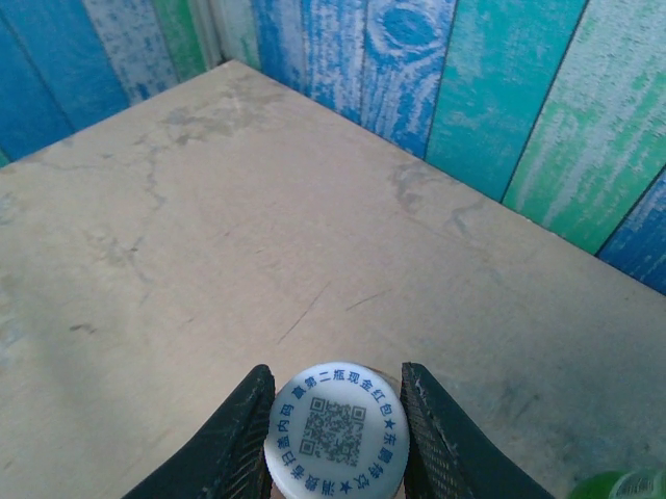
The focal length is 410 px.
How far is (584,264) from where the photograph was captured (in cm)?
33.4

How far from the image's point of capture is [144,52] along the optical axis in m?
0.544

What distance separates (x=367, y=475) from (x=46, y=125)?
1.966ft

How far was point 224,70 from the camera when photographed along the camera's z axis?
553 mm

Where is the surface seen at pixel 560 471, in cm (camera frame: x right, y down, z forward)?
(13.6, 13.5, 24.2)

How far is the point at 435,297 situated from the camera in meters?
0.319

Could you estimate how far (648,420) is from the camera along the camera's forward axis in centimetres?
25.8

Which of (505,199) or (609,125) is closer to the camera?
(609,125)

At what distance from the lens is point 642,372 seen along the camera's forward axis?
0.277 meters

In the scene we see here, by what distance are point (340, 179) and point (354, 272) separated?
0.114 meters

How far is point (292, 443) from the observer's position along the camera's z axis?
0.265 feet

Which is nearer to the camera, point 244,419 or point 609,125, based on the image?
point 244,419

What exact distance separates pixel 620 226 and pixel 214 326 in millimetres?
334

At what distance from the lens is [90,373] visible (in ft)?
0.955

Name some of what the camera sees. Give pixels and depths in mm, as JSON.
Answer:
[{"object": "white cap", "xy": [336, 424], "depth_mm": 82}]

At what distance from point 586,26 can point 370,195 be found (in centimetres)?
20.6

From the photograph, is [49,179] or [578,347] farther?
[49,179]

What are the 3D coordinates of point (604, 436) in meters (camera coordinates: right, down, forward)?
(0.170, 0.119, 0.253)
